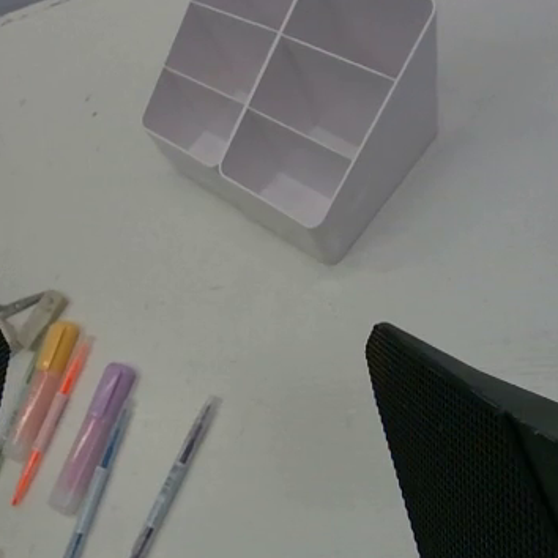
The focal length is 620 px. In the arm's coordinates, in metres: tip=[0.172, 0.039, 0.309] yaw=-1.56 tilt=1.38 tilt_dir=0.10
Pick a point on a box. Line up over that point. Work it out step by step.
Box: at (297, 90)
Spot straight below the gripper: (385, 477)
Gap right in the picture ≈ -0.019 m
Gap up in the picture ≈ 0.272 m
Picture right, in the arm's axes = (cos(yaw), sin(yaw)) = (cos(-1.56), sin(-1.56)) = (0.011, -1.000)
Picture up, in the arm's axes = (-sin(yaw), cos(yaw)) = (1.000, 0.011)
Move = gap right × picture right + gap up × picture up = -0.019 × (0.011, -1.000) + 0.272 × (1.000, 0.011) = (0.272, 0.022) m
Goal = tip + move = (0.172, 0.039) + (0.272, 0.022) = (0.444, 0.061) m
Length of the move = √(0.272² + 0.022²) = 0.273 m
Lined up before the move (within 0.02 m)? 0.273 ≥ 0.02, so no
